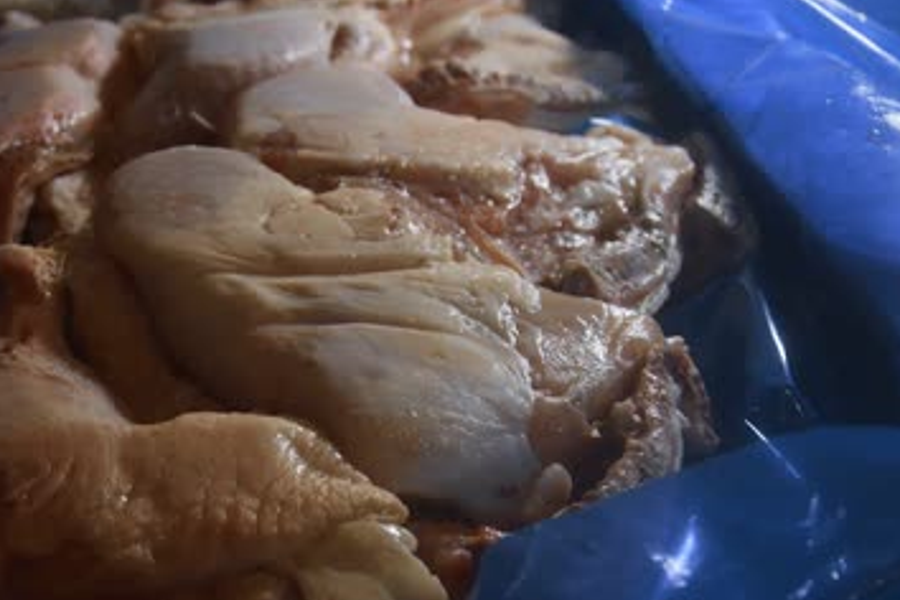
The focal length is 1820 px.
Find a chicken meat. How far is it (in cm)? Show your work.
Position in the image: (397, 341)
Edge pixels: (102, 214), (677, 463)
Span in pixels = √((677 − 102)² + (463 − 214)²) = 627 px
Physical span ≈ 18.0 cm
Distance = focal length × physical span ÷ span in pixels = 1820 × 18.0 ÷ 627 = 52.2 cm
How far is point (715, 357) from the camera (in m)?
0.61
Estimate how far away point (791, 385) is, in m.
0.58
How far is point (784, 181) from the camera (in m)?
0.63
